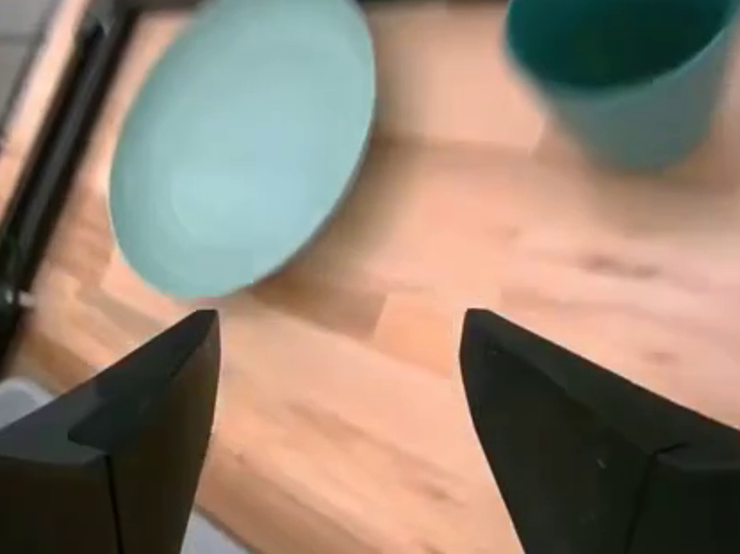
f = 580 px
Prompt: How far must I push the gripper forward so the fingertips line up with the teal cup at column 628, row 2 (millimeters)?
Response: ~171 mm.

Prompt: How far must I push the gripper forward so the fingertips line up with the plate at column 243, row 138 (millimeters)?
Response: ~364 mm.

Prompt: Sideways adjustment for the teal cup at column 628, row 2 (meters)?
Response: 0.137 m right.

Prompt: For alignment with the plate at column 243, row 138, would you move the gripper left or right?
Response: Left.

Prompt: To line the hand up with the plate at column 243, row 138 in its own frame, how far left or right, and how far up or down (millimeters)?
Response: 46 mm left, 33 mm down.

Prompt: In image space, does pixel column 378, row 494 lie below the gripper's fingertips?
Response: Yes.

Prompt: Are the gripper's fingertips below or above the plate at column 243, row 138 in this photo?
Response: Below.

